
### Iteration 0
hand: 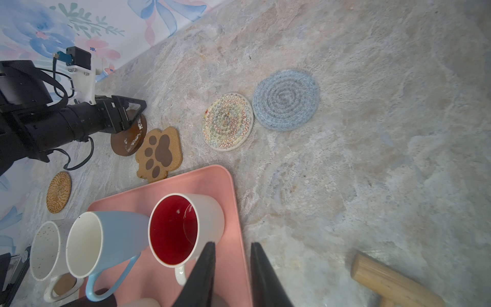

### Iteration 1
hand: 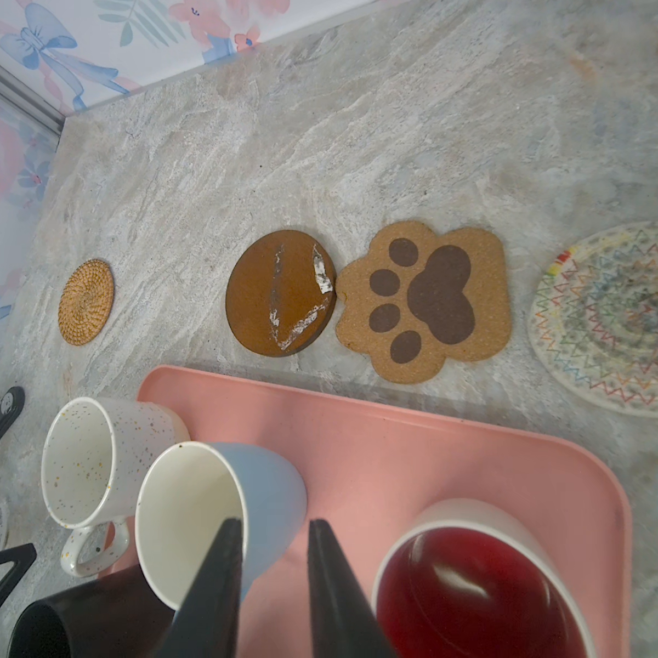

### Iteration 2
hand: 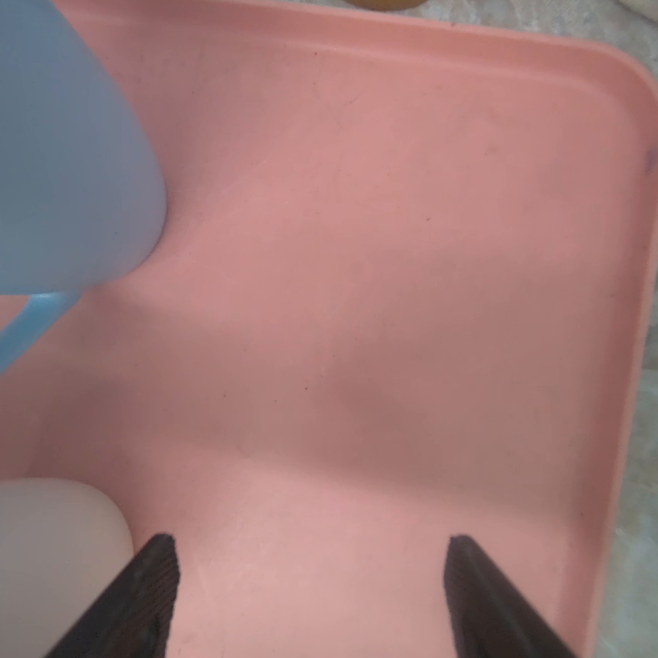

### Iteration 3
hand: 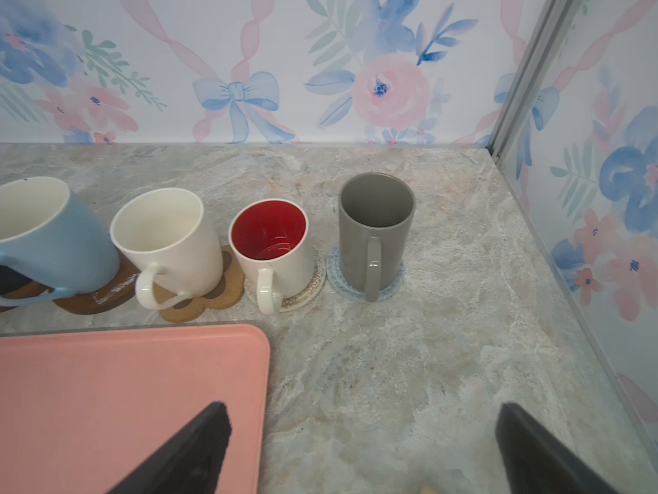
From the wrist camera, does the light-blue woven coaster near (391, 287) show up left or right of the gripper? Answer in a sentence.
The side of the gripper that the light-blue woven coaster near (391, 287) is on is the right.

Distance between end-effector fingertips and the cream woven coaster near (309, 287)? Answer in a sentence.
Distance from the claw tips to the cream woven coaster near (309, 287) is estimated at 0.29 m.

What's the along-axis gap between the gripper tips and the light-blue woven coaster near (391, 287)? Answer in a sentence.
Moving straight along its axis, the tool tip reaches the level of the light-blue woven coaster near (391, 287) after 0.26 m.

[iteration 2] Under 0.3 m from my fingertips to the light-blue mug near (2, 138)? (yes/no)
yes

